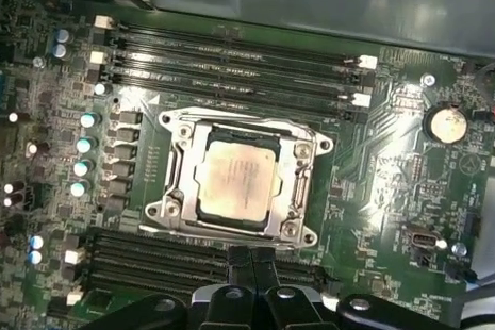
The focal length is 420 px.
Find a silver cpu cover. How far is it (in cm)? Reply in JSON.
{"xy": [238, 169], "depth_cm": 24.2}
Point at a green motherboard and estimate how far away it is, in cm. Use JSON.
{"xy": [394, 201], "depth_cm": 24.6}
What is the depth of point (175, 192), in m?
0.250
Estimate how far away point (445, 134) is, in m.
0.237
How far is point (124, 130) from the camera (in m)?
0.246
